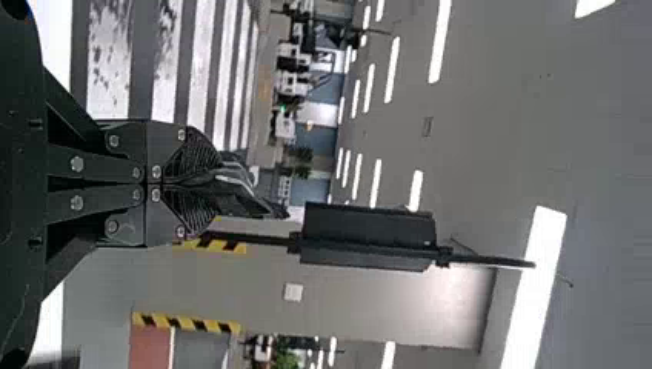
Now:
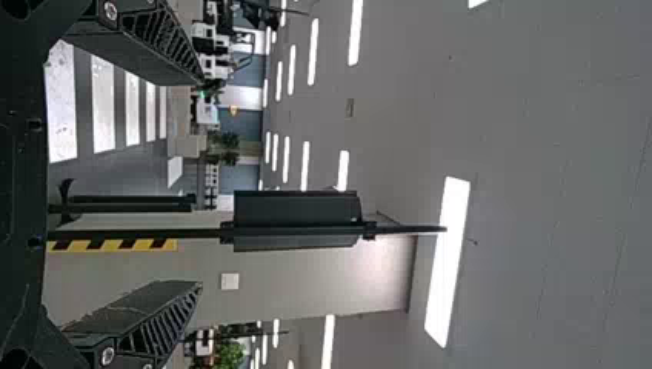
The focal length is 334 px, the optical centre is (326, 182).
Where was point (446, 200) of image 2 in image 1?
[535, 233]
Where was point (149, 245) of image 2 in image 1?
[223, 246]
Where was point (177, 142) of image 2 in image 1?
[256, 153]
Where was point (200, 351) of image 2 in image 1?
[258, 356]
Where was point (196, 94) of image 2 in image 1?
[276, 109]
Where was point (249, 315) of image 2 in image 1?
[308, 330]
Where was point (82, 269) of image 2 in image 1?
[164, 263]
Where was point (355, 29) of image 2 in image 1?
[439, 47]
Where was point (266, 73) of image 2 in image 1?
[343, 90]
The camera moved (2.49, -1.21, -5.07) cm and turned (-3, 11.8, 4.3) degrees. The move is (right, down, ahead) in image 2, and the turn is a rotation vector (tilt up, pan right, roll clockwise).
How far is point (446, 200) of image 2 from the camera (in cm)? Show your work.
Match in image 1: (535, 233)
Lens distortion: small
Without the rotation = (535, 233) rotated by (3, -11.8, -4.3) degrees = (451, 199)
Disparity in x = 451 − 446 = 5 px, too small to triangulate
Depth by eye ≈ 246.1 cm
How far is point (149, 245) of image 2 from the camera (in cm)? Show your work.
Match in image 1: (223, 246)
Lens distortion: small
Without the rotation = (223, 246) rotated by (3, -11.8, -4.3) degrees = (148, 244)
Disparity in x = 148 − 149 = -1 px, too small to triangulate
Depth by eye ≈ 219.4 cm
